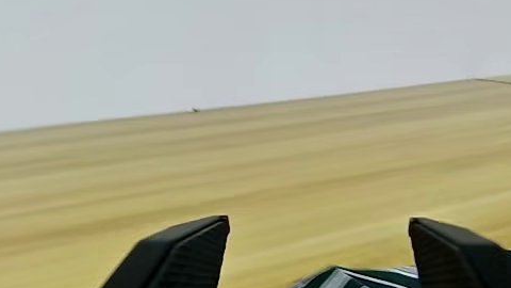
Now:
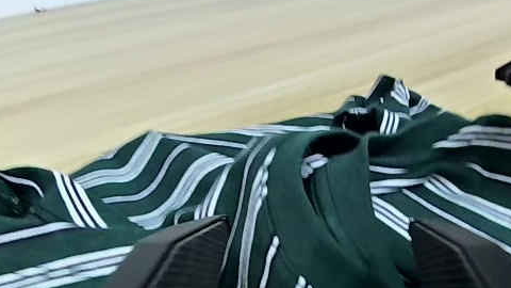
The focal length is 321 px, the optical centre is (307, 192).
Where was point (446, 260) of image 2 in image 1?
on the gripper
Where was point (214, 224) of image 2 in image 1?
on the gripper
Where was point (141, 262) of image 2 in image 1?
on the gripper
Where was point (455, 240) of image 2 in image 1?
on the gripper
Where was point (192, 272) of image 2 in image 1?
on the gripper
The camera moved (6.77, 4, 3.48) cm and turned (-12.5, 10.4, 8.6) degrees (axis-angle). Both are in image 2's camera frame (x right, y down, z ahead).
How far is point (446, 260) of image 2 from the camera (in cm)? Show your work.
In image 1: it moves with the camera, so can't triangulate
Depth by eye ≈ 7.3 cm
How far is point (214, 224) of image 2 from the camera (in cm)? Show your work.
In image 1: it moves with the camera, so can't triangulate
Depth by eye ≈ 8.9 cm
